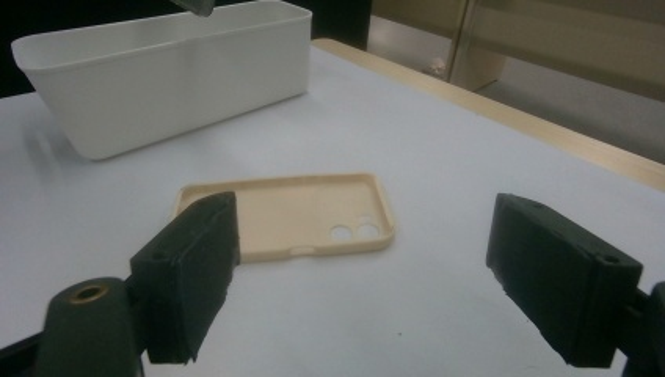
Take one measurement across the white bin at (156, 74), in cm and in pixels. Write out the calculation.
Real size: about 25.5 cm
Edge pixels: (44, 100), (308, 60)
Apparent size = sqrt((308 - 44)^2 + (100 - 60)^2) = 267 px
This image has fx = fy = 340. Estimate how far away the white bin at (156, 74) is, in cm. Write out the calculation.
Distance = focal length * real size / apparent size = 340 * 25.5 / 267 = 32.5 cm
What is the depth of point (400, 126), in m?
0.38
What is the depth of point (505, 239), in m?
0.09
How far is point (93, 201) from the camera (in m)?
0.28
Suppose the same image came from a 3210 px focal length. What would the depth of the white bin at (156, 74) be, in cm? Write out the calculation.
Distance = focal length * real size / apparent size = 3210 * 25.5 / 267 = 306.6 cm
